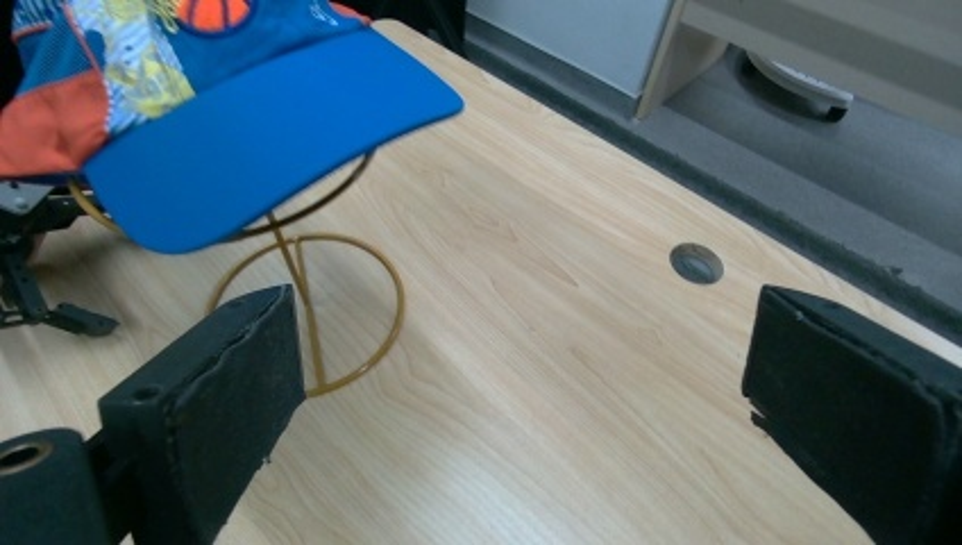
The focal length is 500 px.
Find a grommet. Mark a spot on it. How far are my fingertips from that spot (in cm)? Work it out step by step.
Where the fingertips would meet: pixel (519, 300), depth ≈ 11.2 cm
Grommet: pixel (695, 260), depth ≈ 46.0 cm
Forward = object depth − fingertip depth = 46.0 − 11.2 = 34.8 cm
Right of the fingertips ≈ 19.2 cm
Down from the fingertips ≈ -1.8 cm
Distance = √(forward² + right² + down²) = √(34.8² + 19.2² + (-1.8)²) = 39.8 cm
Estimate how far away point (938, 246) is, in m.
1.312
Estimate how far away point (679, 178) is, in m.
1.485
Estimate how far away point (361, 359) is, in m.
0.379
